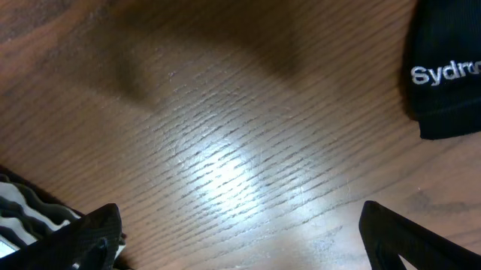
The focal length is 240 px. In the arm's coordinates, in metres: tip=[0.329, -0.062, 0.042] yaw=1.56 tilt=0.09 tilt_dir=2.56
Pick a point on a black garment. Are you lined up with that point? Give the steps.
Black garment: at (443, 49)
Spot straight below the gripper: (233, 161)
Offset right in the image ≈ 0.100 m
Offset up in the image ≈ 0.064 m
Image right, in the arm's axes = (cos(yaw), sin(yaw)) = (cos(1.56), sin(1.56)) = (0.011, 1.000)
Image up, in the arm's axes = (-sin(yaw), cos(yaw)) = (-1.000, 0.011)
Move = offset right × image right + offset up × image up = 0.100 × (0.011, 1.000) + 0.064 × (-1.000, 0.011) = (-0.063, 0.101) m
New position = tip + move = (0.329, -0.062) + (-0.063, 0.101) = (0.266, 0.039) m
Distance to move = √((-0.063)² + 0.101²) = 0.119 m
Lined up (within 0.02 m)? 0.119 ≥ 0.02, so no
